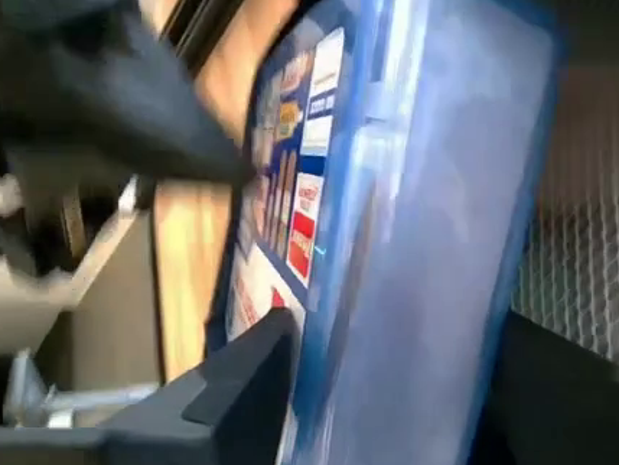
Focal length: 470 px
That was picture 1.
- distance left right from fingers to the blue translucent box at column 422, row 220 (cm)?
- 0.2 centimeters right
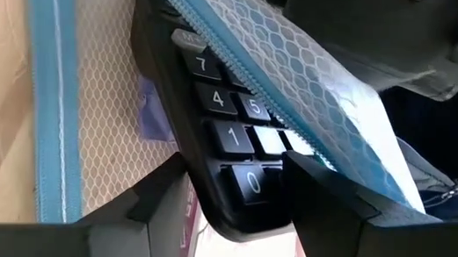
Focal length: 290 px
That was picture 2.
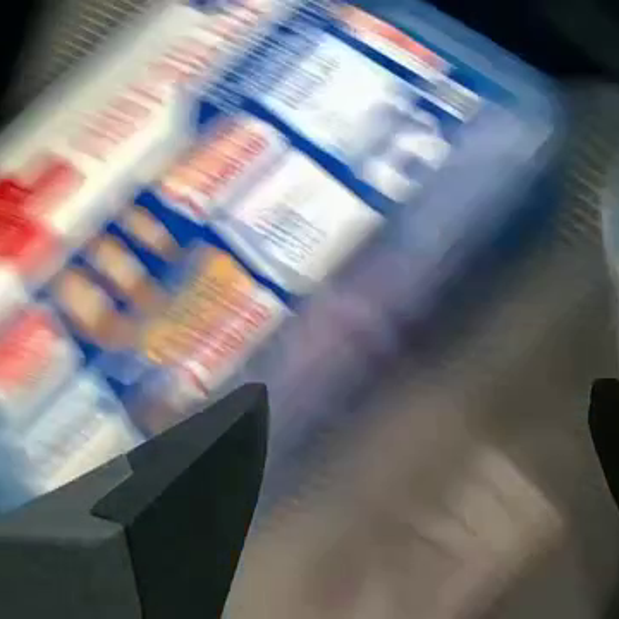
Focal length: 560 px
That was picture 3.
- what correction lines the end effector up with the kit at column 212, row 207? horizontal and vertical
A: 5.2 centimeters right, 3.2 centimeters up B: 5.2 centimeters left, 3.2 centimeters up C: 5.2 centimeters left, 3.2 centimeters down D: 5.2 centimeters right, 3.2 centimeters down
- B
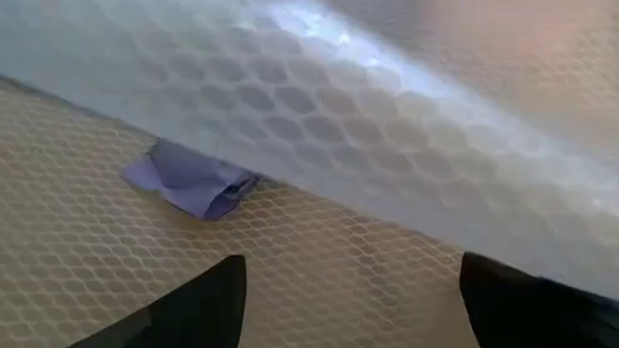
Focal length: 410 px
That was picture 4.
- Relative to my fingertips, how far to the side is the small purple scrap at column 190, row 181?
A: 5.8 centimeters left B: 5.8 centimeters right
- A
